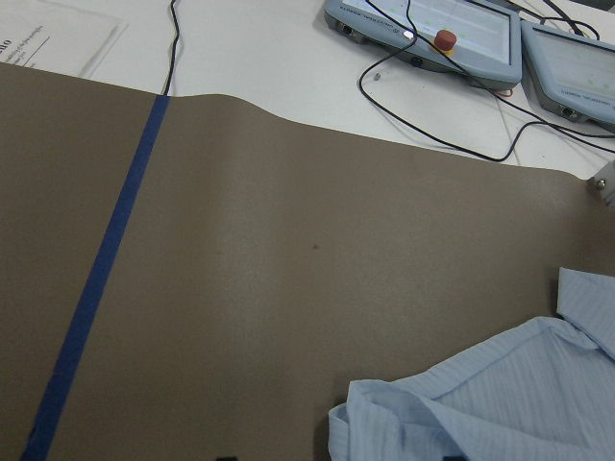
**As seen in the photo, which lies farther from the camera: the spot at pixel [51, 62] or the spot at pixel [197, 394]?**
The spot at pixel [51, 62] is deeper.

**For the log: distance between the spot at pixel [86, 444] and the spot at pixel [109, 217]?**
approx 12.5 centimetres

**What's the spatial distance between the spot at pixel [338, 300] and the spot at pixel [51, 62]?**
42.1 centimetres or so.

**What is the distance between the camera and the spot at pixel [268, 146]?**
Approximately 33.0 centimetres.

